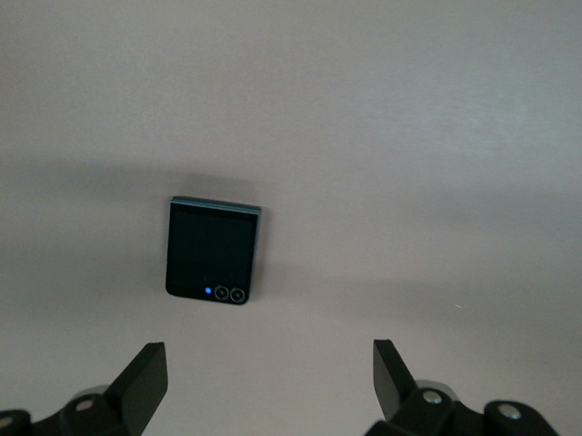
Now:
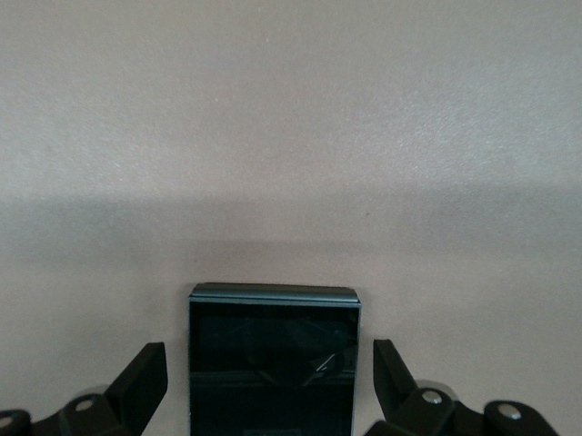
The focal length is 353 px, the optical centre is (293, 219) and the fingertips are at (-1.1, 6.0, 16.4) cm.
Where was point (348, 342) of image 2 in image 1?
[251, 234]
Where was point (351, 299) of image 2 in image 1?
[256, 210]
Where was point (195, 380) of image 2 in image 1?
[170, 249]
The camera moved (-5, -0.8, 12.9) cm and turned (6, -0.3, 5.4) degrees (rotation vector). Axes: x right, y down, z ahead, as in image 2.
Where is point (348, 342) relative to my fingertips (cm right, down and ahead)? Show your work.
Same point in image 1: (251, 234)
Lens distortion: small
Corrected for the turn = (251, 234) rotated by (-6, 0.3, -5.4) degrees = (256, 275)
Parallax in x = 256 − 348 = -92 px
Pixels from centre = 256 − 293 = -37 px
Depth = (focal length × move right − pixels from centre × move ahead) ÷ parallax = (353 × (-5) − (-37) × 12.9) ÷ (-92) = (-1765 − (-477.3)) ÷ (-92) = -1287.7 ÷ (-92) = 14.0 cm
Right of the camera = (x − centre x) × depth ÷ focal length = (348 − 293) × 14.0 ÷ 353 = 2.2 cm
Down from the camera = (y − centre y) × depth ÷ focal length = (342 − 219) × 14.0 ÷ 353 = 4.9 cm
From the fingertips = (right, down, depth) − fingertips = (2.2, 4.9, 14.0) − (-1.1, 6.0, 16.4) = (3.3, -1.1, -2.4) cm
If I closed now, would that point be between the fingertips? maybe
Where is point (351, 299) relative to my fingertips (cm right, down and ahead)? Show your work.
Same point in image 1: (256, 210)
Lens distortion: small
Corrected for the turn = (256, 210) rotated by (-6, 0.3, -5.4) degrees = (259, 250)
Parallax in x = 259 − 351 = -92 px
Pixels from centre = 259 − 293 = -34 px
Depth = (focal length × move right − pixels from centre × move ahead) ÷ parallax = (353 × (-5) − (-34) × 12.9) ÷ (-92) = (-1765 − (-438.6)) ÷ (-92) = -1326.4 ÷ (-92) = 14.4 cm
Right of the camera = (x − centre x) × depth ÷ focal length = (351 − 293) × 14.4 ÷ 353 = 2.4 cm
Down from the camera = (y − centre y) × depth ÷ focal length = (299 − 219) × 14.4 ÷ 353 = 3.3 cm
From the fingertips = (right, down, depth) − fingertips = (2.4, 3.3, 14.4) − (-1.1, 6.0, 16.4) = (3.5, -2.7, -2.0) cm
If I closed now, would that point be between the fingertips? no
